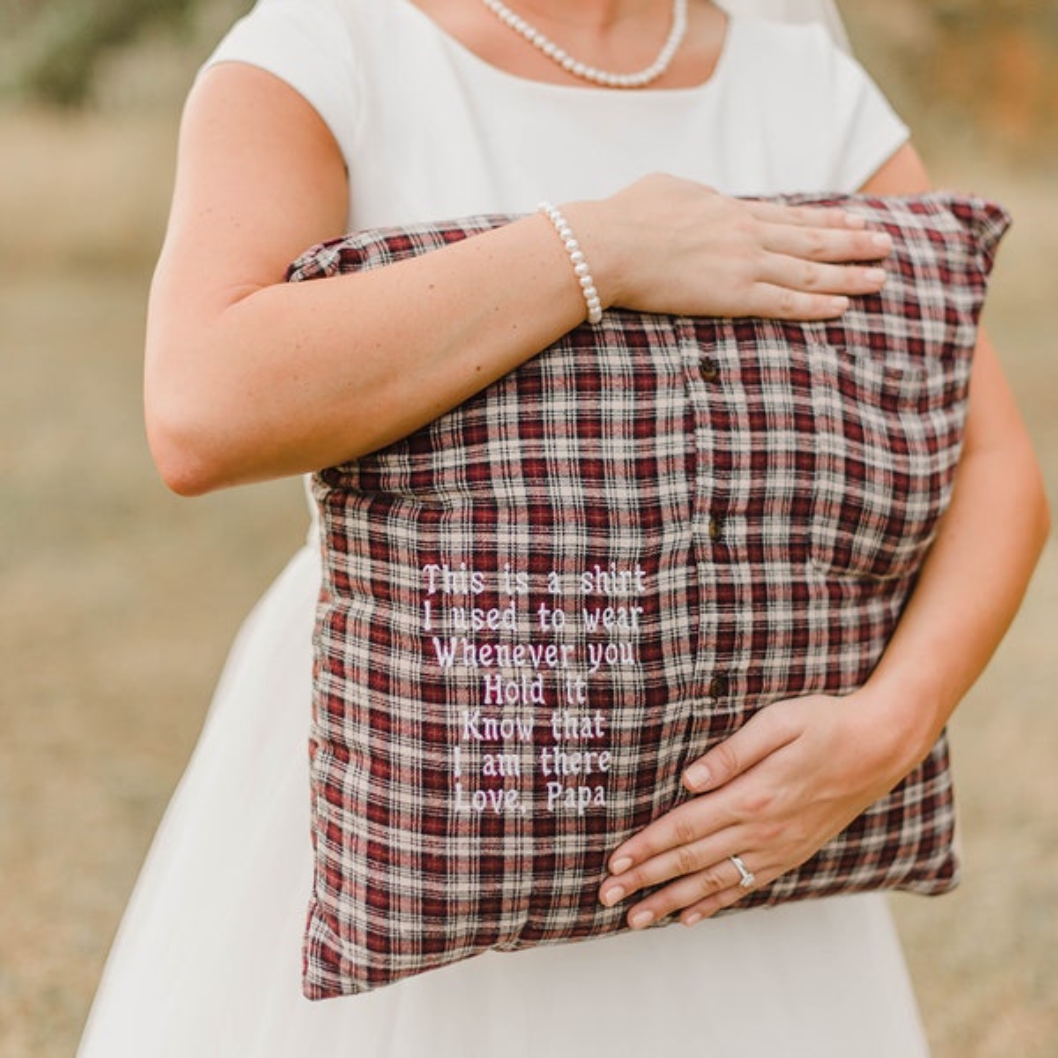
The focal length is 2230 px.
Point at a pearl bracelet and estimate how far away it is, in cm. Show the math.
Position in the image: (575, 261)
Opposite edges: (549, 203), (600, 318)
Apparent size = √((600 - 549)² + (318 - 203)²) = 126 px
Physical size ≈ 6.7 cm
Distance from the camera = focal length · physical size / apparent size = 2230 · 6.7 / 126 = 118.6 cm
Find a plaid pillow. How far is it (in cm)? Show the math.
Position in the image: (621, 596)
Opposite edges: (311, 991), (1002, 216)
Apparent size = √((1002 - 311)² + (991 - 216)²) = 1038 px
Physical size ≈ 55.8 cm
Distance from the camera = focal length · physical size / apparent size = 2230 · 55.8 / 1038 = 119.9 cm
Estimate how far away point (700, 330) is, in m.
1.23
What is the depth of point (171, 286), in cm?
119.8
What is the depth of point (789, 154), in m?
1.41
